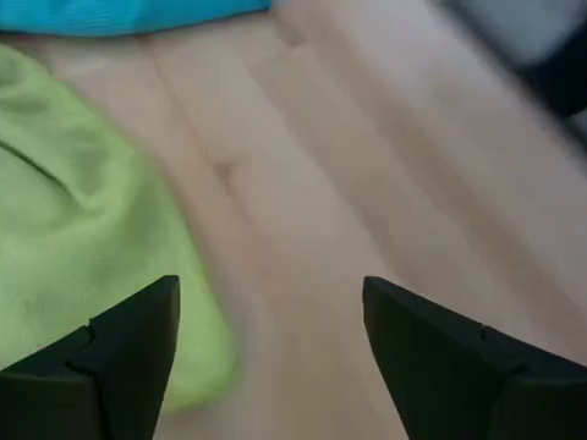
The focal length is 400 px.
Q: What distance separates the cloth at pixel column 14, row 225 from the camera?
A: 6.4 in
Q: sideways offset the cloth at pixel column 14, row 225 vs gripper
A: 4.0 in to the left
